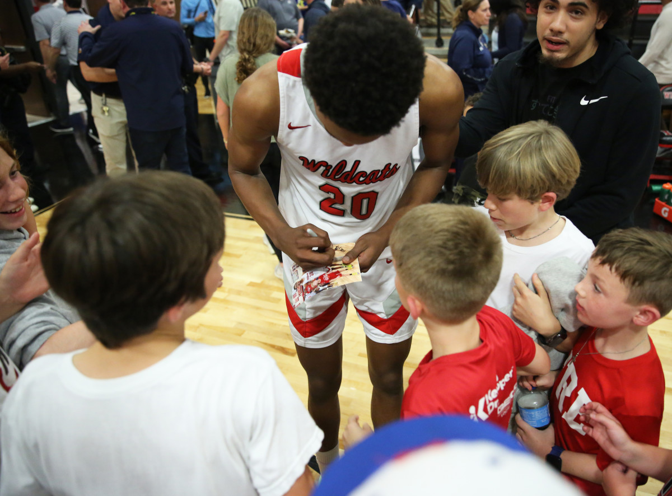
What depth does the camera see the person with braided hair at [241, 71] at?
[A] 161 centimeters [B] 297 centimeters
[B]
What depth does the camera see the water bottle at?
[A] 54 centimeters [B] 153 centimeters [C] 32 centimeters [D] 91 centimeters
[B]
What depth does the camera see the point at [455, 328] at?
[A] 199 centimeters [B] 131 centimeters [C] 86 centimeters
[B]
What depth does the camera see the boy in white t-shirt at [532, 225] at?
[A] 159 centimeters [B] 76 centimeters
[A]
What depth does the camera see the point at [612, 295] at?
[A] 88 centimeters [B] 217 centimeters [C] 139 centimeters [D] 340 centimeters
[C]
